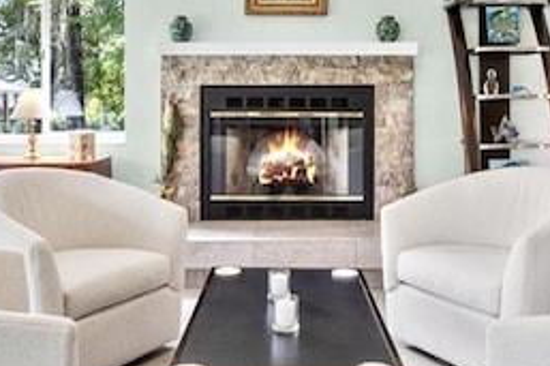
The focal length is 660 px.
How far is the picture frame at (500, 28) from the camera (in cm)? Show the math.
Edge pixels: (479, 25), (521, 25)
Real size ≈ 28.4 cm
Apparent size = 521 − 479 = 42 px
Depth = focal length × real size ÷ apparent size = 660 × 28.4 ÷ 42 = 446.3 cm
